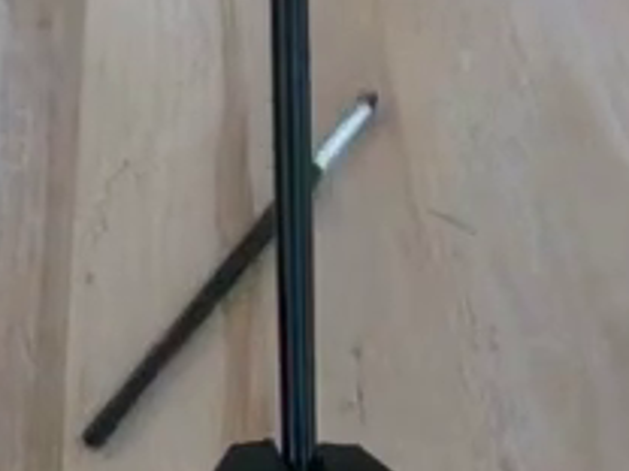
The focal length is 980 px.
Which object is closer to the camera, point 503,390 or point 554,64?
point 503,390

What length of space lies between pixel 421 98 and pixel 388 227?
0.181ft

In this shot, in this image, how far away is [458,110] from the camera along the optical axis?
30.4 cm

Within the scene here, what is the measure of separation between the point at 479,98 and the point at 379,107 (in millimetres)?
33

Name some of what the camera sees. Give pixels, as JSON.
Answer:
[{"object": "thin dark brush", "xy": [285, 128]}]

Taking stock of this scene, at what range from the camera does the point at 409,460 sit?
22.2 cm

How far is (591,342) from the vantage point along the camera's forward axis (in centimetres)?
25.7

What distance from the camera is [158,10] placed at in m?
0.306

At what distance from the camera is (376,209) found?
0.270 meters

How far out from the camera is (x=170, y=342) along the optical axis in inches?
8.93

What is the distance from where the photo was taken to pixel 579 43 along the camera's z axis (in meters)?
0.338

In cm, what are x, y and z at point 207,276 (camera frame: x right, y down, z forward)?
(-2.8, 1.1, 24.3)

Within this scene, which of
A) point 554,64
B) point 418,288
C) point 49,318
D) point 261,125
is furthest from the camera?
point 554,64

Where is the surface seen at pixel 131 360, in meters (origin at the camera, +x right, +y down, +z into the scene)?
(-0.043, 0.029, 0.223)

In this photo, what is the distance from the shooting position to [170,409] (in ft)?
0.711

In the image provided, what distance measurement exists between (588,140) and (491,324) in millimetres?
83

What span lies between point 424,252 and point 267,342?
0.054m
